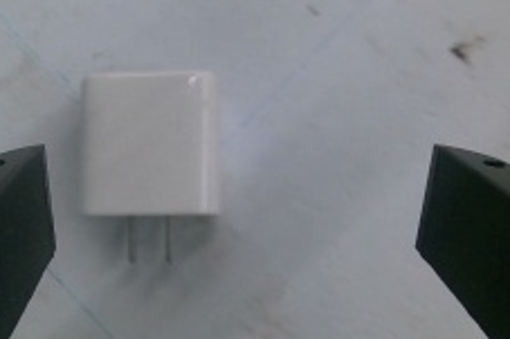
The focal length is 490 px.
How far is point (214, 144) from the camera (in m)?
0.16
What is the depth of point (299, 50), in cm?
19.0
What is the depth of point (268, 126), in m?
0.19
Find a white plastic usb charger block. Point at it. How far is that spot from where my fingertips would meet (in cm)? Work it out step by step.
Where the fingertips would meet: pixel (235, 200), depth ≈ 11.4 cm
White plastic usb charger block: pixel (151, 165), depth ≈ 15.9 cm
Forward = object depth - fingertip depth = 15.9 - 11.4 = 4.5 cm
Right of the fingertips ≈ -2.3 cm
Down from the fingertips ≈ -0.9 cm
Straight-line distance = sqrt(forward^2 + right^2 + down^2) = sqrt(4.5^2 + (-2.3)^2 + (-0.9)^2) = 5.1 cm
